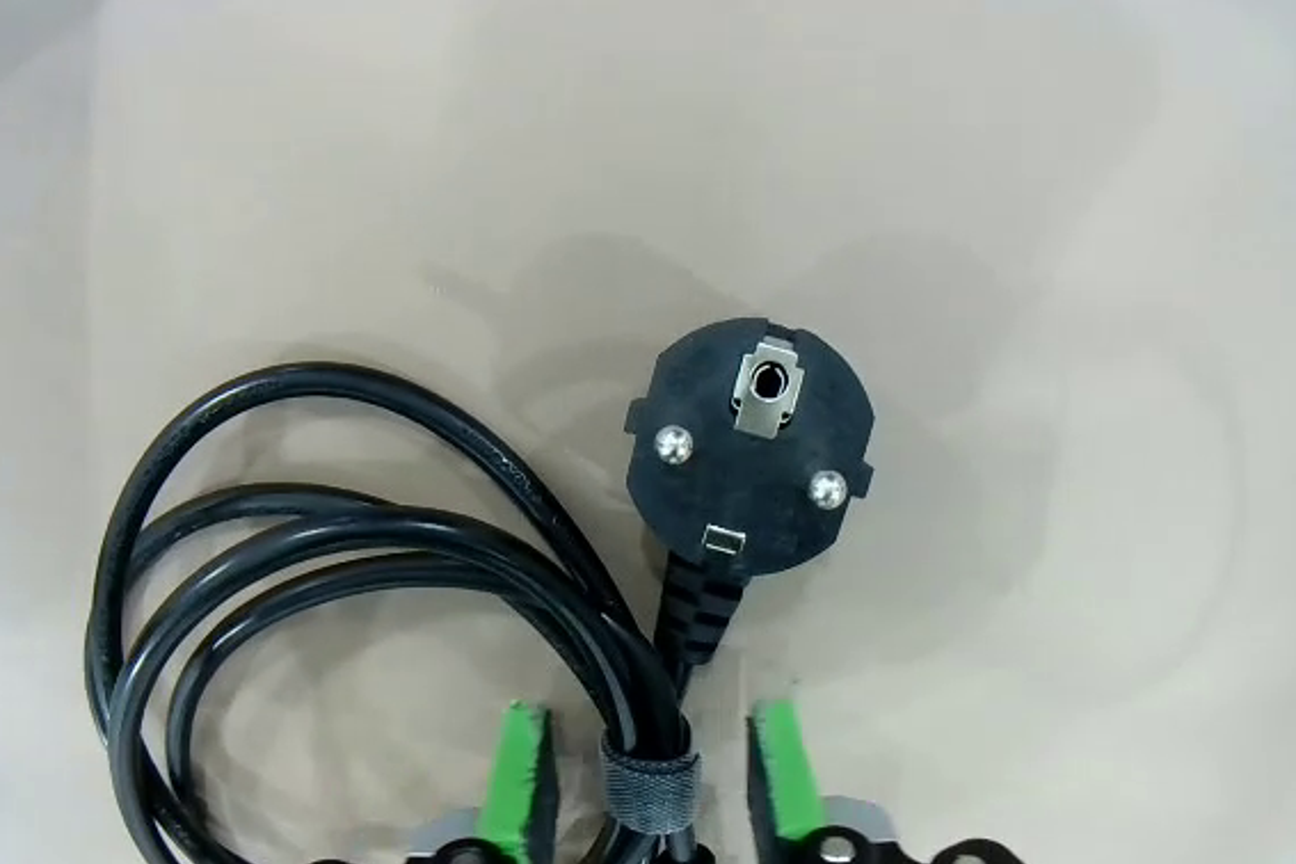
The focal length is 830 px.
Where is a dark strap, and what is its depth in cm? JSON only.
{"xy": [650, 789], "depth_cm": 14.1}
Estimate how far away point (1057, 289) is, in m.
0.137
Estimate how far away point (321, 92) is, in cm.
11.8
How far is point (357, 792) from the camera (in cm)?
16.5
